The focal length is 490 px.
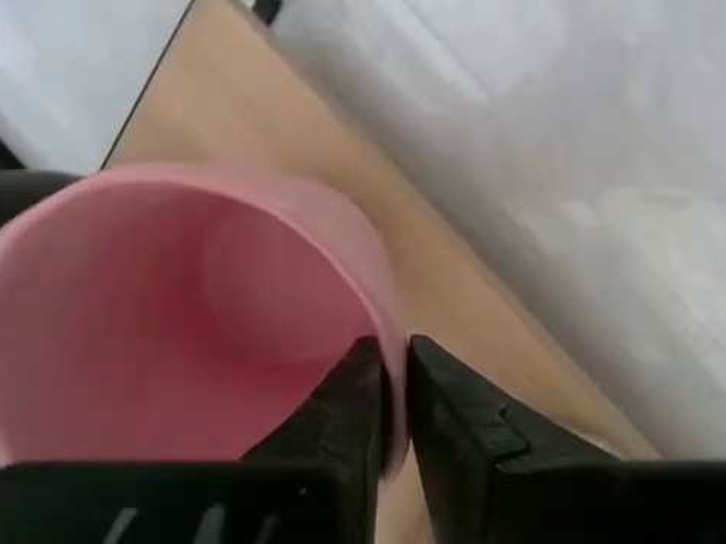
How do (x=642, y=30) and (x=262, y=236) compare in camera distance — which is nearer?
(x=262, y=236)

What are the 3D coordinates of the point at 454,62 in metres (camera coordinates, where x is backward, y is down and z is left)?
(-0.202, -0.086, -0.038)

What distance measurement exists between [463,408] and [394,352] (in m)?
0.02

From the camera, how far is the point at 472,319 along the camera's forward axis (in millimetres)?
187

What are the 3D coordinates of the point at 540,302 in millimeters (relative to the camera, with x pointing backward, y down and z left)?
(-219, 14, -79)

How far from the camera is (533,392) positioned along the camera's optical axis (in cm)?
18.7

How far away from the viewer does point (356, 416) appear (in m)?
0.07

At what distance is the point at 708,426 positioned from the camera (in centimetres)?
20.9

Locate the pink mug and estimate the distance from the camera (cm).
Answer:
(173, 316), 13.9 cm

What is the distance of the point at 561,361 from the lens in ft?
0.60

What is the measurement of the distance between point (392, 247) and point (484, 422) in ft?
0.41

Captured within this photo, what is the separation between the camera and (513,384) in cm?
18.9

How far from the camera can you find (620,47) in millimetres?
179

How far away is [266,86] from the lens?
0.616 feet

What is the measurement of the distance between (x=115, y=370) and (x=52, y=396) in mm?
17

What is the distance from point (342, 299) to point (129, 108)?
210mm

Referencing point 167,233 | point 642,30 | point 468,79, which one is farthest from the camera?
point 468,79

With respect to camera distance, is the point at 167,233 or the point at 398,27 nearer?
the point at 167,233
